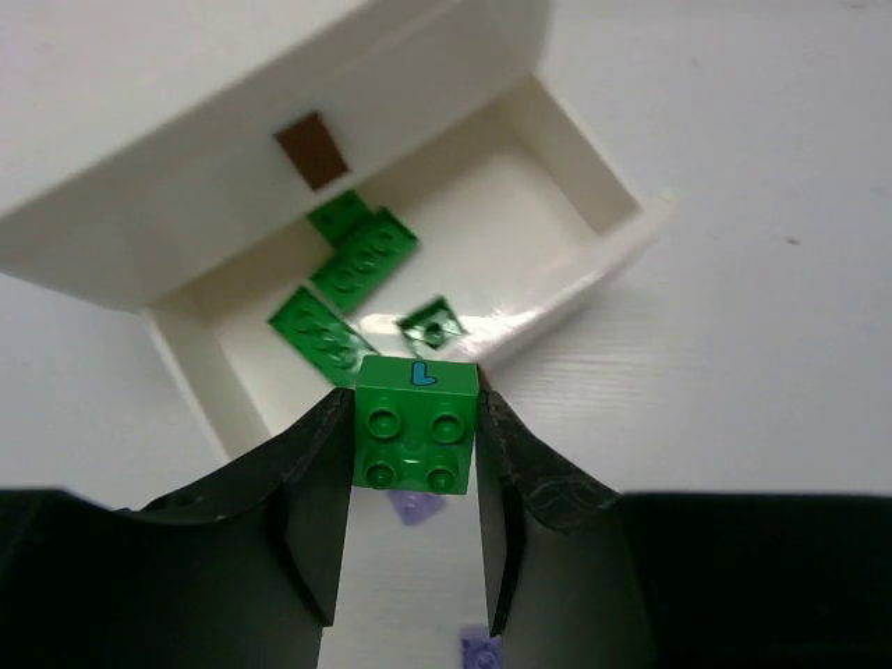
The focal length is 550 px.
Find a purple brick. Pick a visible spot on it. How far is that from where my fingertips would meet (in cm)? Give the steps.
Where the fingertips would meet: pixel (415, 401), depth ~ 14.9 cm
Purple brick: pixel (413, 508), depth ~ 36.8 cm
Ahead = object depth - fingertip depth = 36.8 - 14.9 = 21.9 cm
Right of the fingertips ~ -1.0 cm
Down from the fingertips ~ 9.7 cm
Total distance = sqrt(ahead**2 + right**2 + down**2) = sqrt(21.9**2 + (-1.0)**2 + 9.7**2) = 24.0 cm
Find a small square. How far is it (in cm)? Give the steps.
Pixel: (432, 326)
Edges: (407, 342), (453, 314)
Span in pixels = sqrt((453 - 407)**2 + (342 - 314)**2) = 54 px
Actual span ~ 3.1 cm
Distance from the camera = focal length * actual span / span in pixels = 550 * 3.1 / 54 = 31.6 cm
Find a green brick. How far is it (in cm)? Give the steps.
Pixel: (416, 404)
Edges: (408, 489), (419, 362)
Span in pixels = sqrt((419 - 408)**2 + (489 - 362)**2) = 127 px
Actual span ~ 3.4 cm
Distance from the camera = focal length * actual span / span in pixels = 550 * 3.4 / 127 = 14.7 cm
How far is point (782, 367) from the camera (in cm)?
38.2
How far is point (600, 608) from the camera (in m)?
0.046
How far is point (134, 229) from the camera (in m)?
0.212
